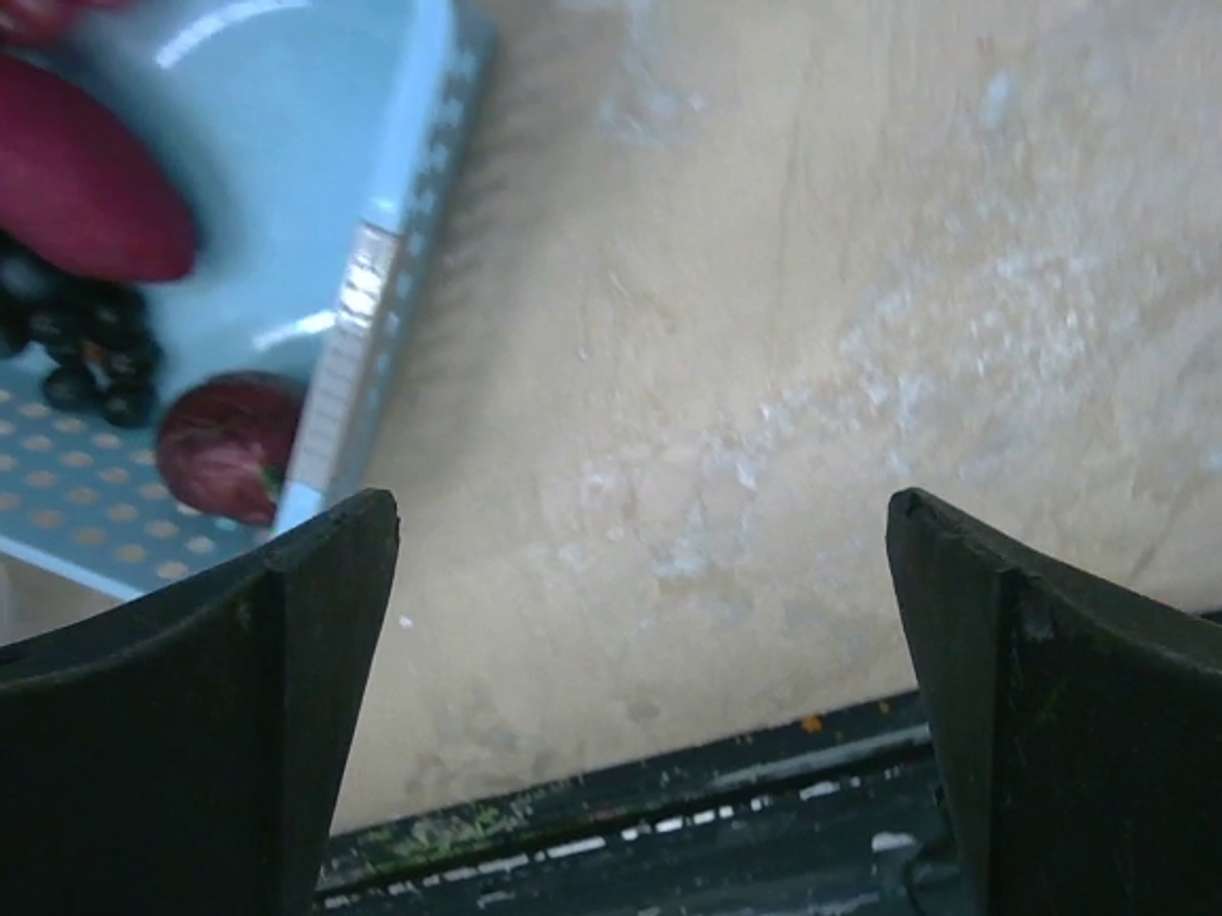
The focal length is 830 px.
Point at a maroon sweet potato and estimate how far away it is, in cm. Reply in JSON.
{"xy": [53, 167], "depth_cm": 25.1}
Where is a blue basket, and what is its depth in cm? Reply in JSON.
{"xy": [298, 62], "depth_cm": 27.5}
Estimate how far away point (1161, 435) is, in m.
0.289
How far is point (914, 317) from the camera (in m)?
0.285
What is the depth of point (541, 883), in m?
0.392
